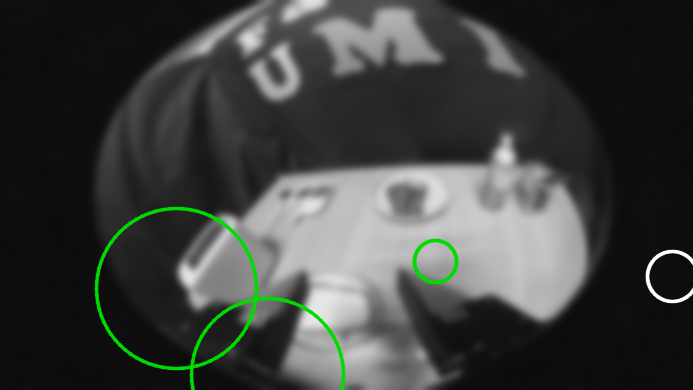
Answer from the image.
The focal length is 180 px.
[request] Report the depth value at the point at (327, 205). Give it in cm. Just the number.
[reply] 50
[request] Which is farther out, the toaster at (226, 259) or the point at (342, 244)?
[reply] point at (342, 244)
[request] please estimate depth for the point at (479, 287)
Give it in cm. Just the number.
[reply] 20
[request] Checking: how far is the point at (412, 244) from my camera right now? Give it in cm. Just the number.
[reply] 32
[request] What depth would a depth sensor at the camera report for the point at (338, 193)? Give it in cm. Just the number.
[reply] 53
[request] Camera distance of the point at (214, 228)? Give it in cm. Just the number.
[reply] 31
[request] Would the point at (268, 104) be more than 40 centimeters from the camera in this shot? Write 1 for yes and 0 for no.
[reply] 1
